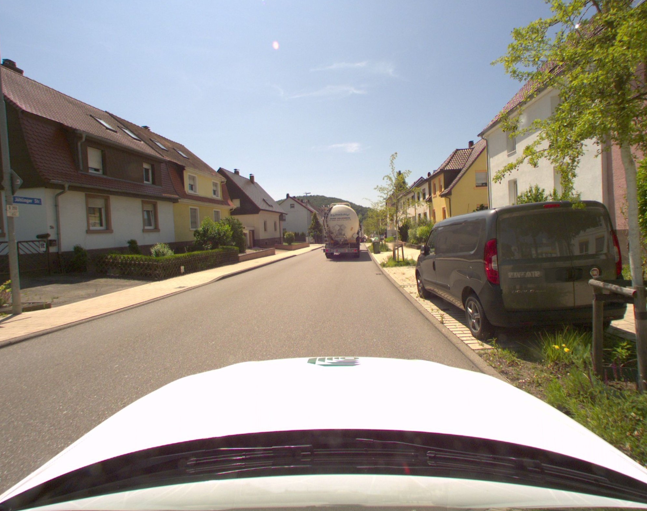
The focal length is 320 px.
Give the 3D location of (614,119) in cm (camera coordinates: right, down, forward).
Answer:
(233, -107, 244)

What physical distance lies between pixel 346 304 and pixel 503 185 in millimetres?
13999

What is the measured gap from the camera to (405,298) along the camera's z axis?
25.6 feet

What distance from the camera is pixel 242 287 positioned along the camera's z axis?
1048 cm

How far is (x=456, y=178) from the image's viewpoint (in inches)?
1058

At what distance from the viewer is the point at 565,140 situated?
262cm

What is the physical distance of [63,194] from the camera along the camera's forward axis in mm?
13233

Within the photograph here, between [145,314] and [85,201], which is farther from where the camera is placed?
[85,201]

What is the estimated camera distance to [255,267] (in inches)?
669

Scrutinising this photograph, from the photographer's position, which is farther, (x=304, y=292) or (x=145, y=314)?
(x=304, y=292)

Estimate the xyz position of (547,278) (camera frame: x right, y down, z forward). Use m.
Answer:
(2.82, 0.28, 3.96)

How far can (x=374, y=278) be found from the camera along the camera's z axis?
11.7 meters

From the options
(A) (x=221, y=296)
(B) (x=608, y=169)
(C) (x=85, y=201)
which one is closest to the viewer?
(A) (x=221, y=296)

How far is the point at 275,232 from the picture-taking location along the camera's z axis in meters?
43.0

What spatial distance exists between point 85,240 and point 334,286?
11.9 metres

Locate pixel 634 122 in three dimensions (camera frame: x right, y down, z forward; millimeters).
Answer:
(2544, -1076, 2488)

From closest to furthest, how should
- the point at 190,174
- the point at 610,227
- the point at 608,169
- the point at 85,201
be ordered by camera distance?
the point at 610,227 < the point at 608,169 < the point at 85,201 < the point at 190,174

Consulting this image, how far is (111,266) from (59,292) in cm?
276

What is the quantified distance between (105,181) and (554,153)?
17.8 m

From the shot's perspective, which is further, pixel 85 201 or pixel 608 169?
pixel 85 201

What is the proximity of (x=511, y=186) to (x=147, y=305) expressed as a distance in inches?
664

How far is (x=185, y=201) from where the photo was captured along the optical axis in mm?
21526

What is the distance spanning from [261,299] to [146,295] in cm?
360
